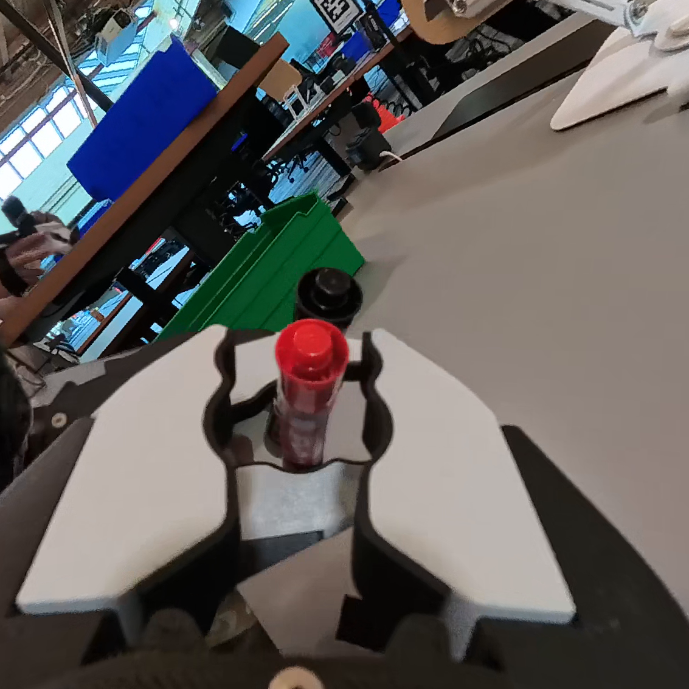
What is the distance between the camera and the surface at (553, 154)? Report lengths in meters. roughly 0.448m
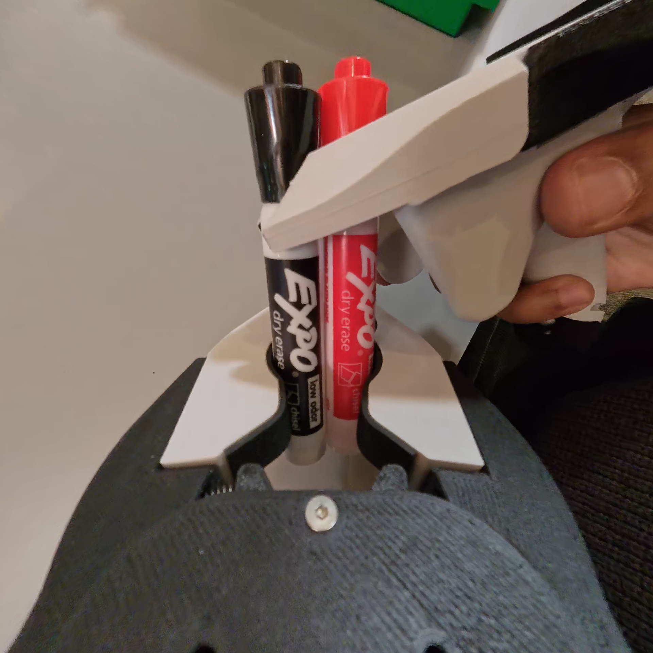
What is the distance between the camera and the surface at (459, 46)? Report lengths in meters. roughly 0.233m
